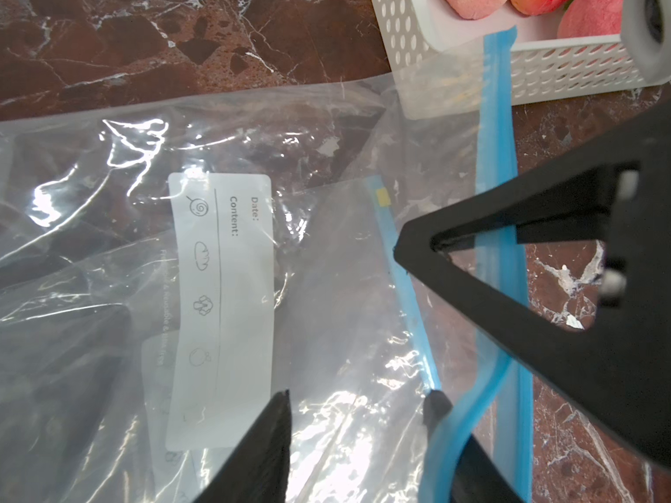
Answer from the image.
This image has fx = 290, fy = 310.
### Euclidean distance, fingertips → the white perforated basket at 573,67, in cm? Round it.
29 cm away.

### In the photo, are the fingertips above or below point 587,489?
In the photo, the fingertips are above point 587,489.

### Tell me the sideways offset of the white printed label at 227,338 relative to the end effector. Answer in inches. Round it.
Best guess: 4 in to the left.

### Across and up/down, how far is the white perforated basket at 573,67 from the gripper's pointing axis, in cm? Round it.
Go 17 cm to the right and 10 cm up.

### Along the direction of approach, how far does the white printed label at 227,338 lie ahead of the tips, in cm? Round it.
That'd be 9 cm.

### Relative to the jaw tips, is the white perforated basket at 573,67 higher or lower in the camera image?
In the camera image, the white perforated basket at 573,67 appears higher than the jaw tips.

